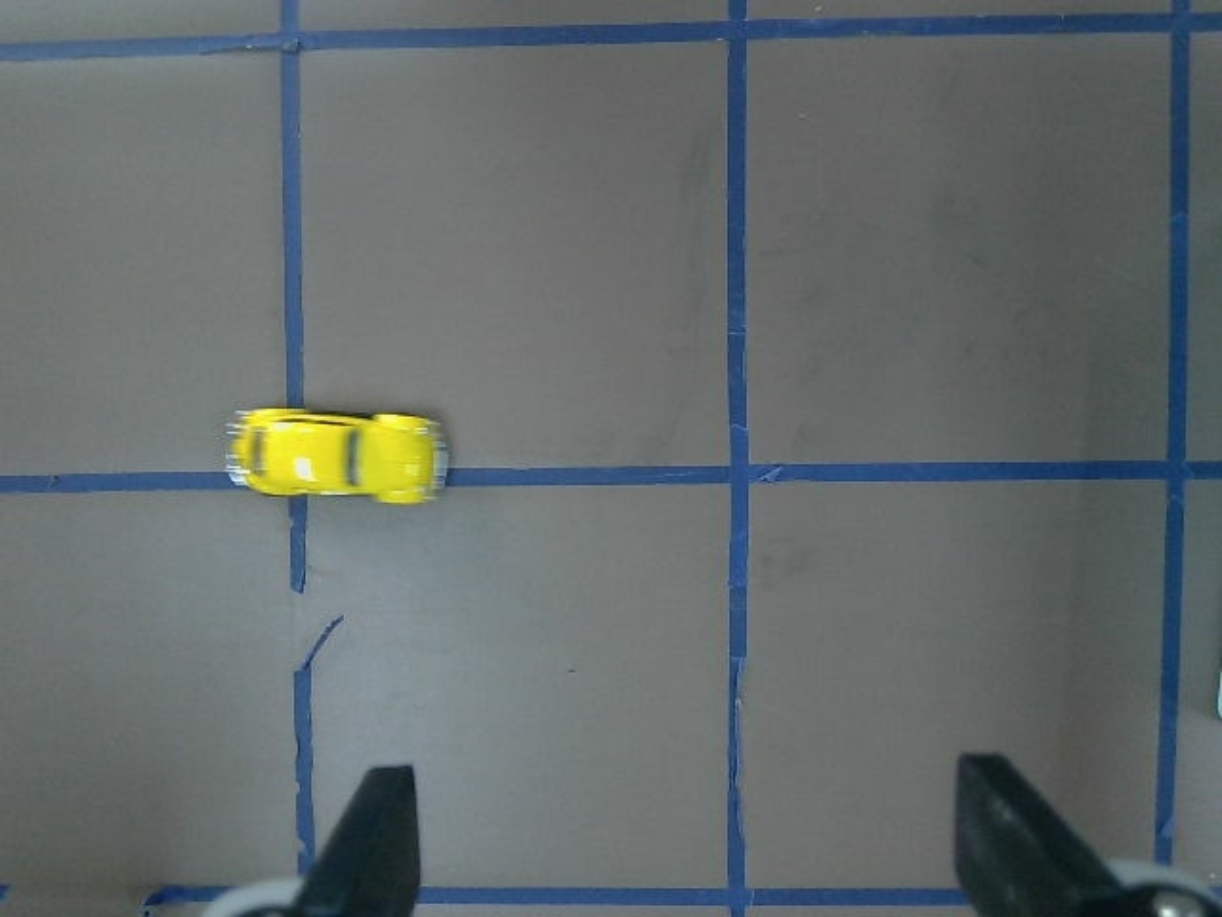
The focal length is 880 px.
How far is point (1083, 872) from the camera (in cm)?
11.0
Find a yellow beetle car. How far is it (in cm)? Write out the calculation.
Position in the image: (287, 449)
Edges: (335, 494), (339, 416)
Apparent size = sqrt((339 - 335)^2 + (494 - 416)^2) = 78 px
True size ≈ 4.2 cm
Distance from the camera = focal length * true size / apparent size = 880 * 4.2 / 78 = 47.4 cm
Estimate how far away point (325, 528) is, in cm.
49.7
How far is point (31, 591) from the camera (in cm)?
50.2
